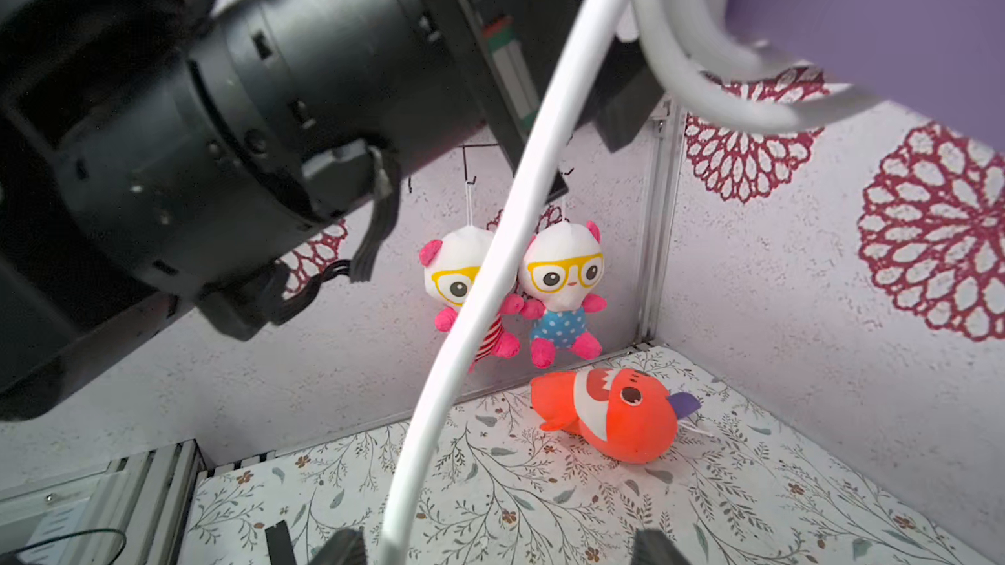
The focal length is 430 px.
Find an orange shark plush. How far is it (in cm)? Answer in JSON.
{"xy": [617, 407], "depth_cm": 47.5}
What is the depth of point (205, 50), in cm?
9.9
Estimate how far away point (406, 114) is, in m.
0.103
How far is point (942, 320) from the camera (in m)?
0.435
